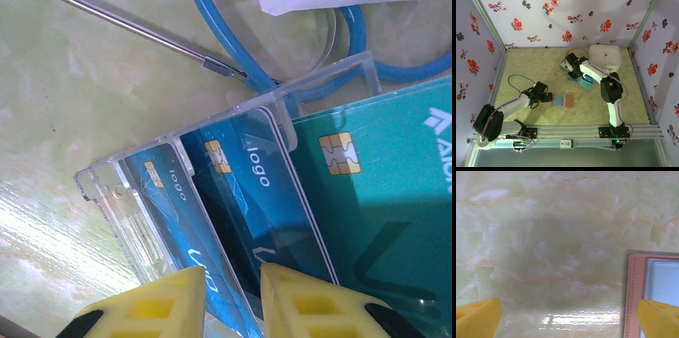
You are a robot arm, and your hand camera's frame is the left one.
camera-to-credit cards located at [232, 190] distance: 0.09m.
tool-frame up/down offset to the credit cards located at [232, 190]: 0.03m up.
